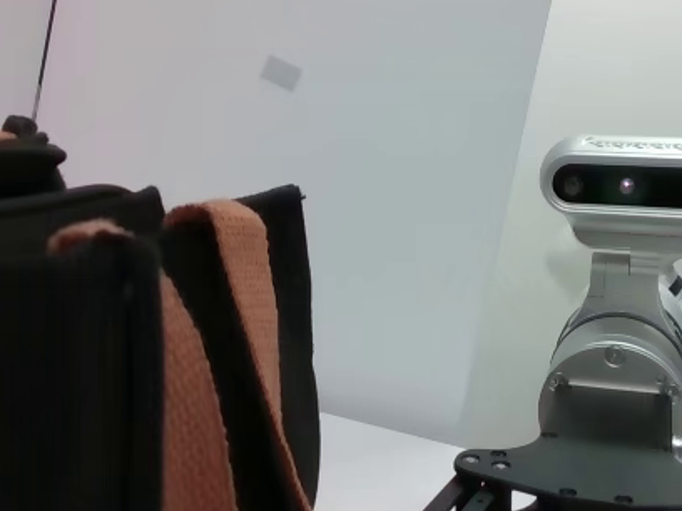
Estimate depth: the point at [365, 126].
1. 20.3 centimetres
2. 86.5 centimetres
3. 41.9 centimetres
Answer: 2
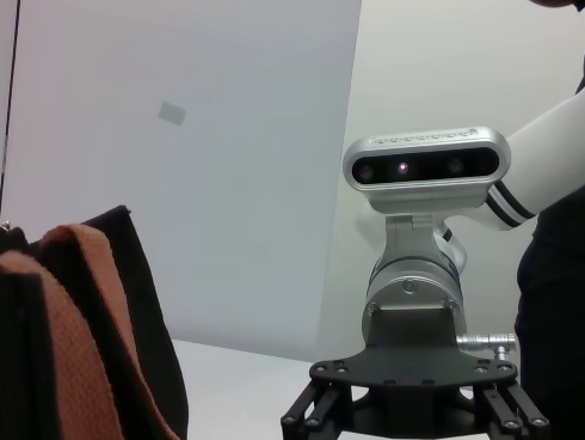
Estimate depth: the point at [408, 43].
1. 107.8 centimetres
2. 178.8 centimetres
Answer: 2
